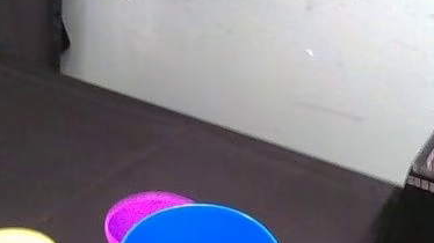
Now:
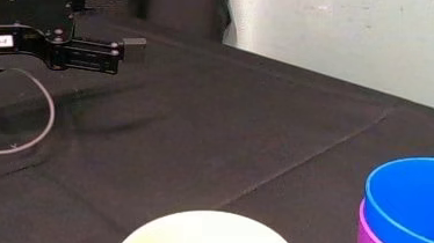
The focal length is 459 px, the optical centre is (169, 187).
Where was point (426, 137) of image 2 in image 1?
[204, 149]
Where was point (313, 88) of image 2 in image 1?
[127, 112]
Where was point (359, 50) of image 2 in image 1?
[176, 69]
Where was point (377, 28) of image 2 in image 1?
[188, 51]
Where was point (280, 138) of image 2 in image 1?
[94, 158]
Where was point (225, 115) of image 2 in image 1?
[51, 141]
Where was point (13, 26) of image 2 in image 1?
out of view
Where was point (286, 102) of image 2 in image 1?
[103, 126]
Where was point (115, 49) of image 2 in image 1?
out of view
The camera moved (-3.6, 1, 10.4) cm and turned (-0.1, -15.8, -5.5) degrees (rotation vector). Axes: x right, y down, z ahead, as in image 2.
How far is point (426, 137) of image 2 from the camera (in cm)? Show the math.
Same point in image 1: (204, 149)
Lens distortion: small
With the camera's turn undone = (204, 149) rotated by (0.1, 15.8, 5.5) degrees = (341, 156)
Shift in x = 341 − 426 = -85 px
Pixels from centre = 341 − 169 = 172 px
Depth = (focal length × move right − pixels from centre × move ahead) ÷ shift = (459 × (-3.6) − 172 × 10.4) ÷ (-85) = (-1652.4 − 1788.8) ÷ (-85) = -3441.2 ÷ (-85) = 40.5 cm
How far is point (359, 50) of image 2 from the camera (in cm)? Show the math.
Same point in image 1: (176, 69)
Lens distortion: small
With the camera's turn undone = (176, 69) rotated by (0.1, 15.8, 5.5) degrees = (318, 70)
Shift in x = 318 − 359 = -41 px
Pixels from centre = 318 − 169 = 149 px
Depth = (focal length × move right − pixels from centre × move ahead) ÷ shift = (459 × (-3.6) − 149 × 10.4) ÷ (-41) = (-1652.4 − 1549.6) ÷ (-41) = -3202 ÷ (-41) = 78.1 cm
